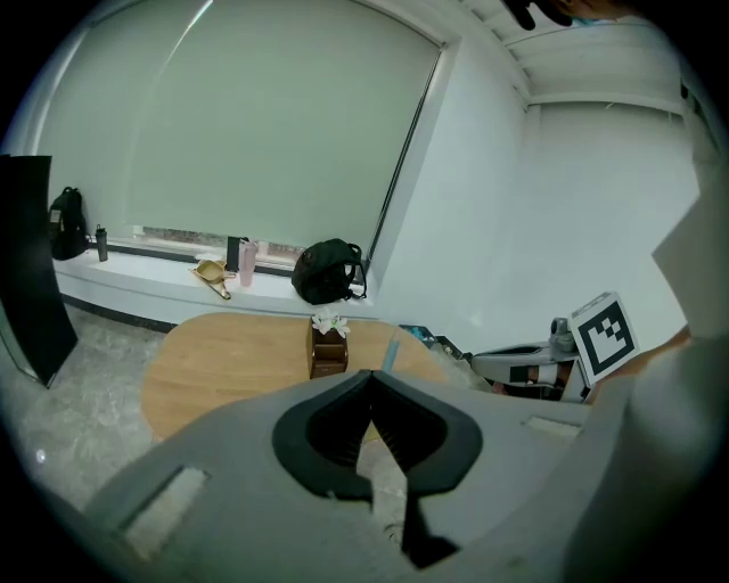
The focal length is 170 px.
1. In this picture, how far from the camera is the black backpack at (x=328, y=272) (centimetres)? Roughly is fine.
About 86 centimetres from the camera.
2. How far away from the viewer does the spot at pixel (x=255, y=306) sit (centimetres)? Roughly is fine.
That's 84 centimetres.
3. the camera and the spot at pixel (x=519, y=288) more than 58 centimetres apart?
Yes
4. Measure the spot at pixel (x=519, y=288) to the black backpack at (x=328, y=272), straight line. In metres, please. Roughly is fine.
About 1.46 metres, straight-line.
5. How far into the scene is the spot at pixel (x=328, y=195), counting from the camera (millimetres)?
It's about 933 millimetres away.
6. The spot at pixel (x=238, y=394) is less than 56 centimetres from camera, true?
Yes
